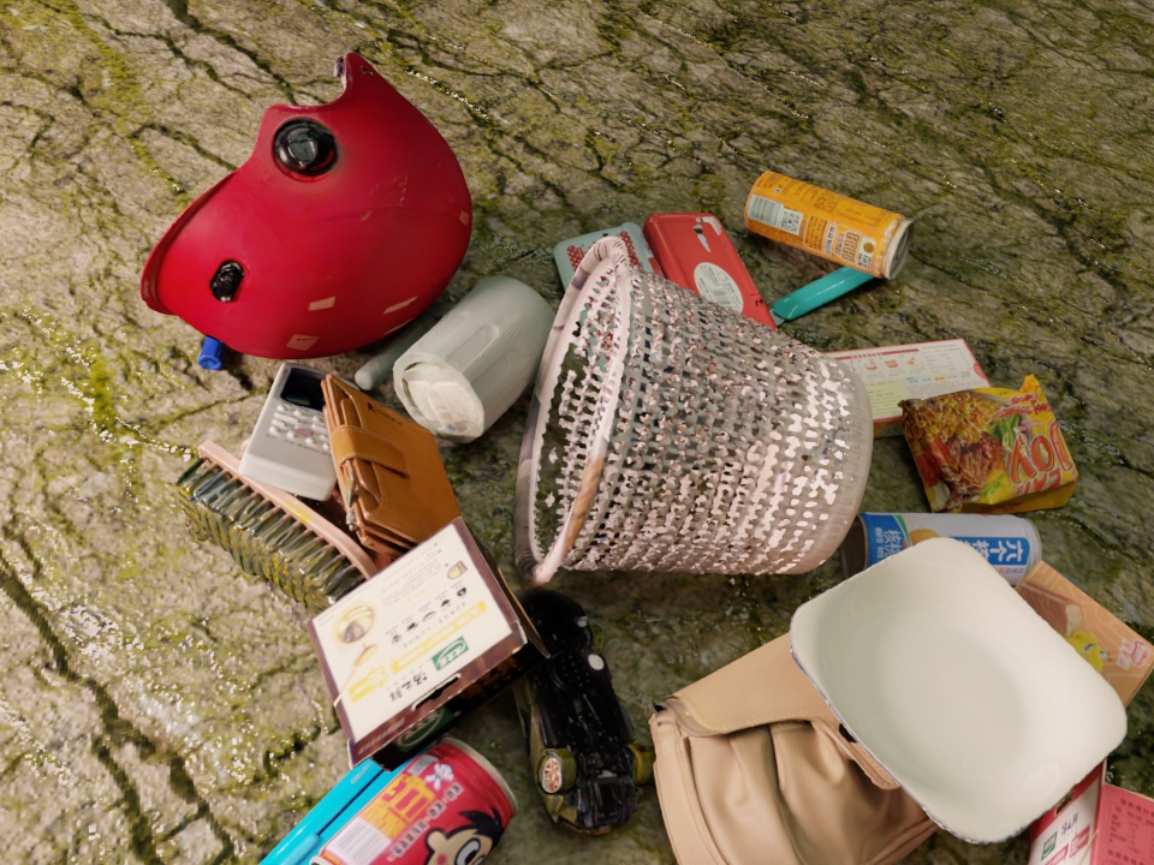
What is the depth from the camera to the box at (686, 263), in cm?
91.3
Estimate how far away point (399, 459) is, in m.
0.698
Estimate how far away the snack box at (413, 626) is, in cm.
63.6
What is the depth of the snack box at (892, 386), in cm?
90.8
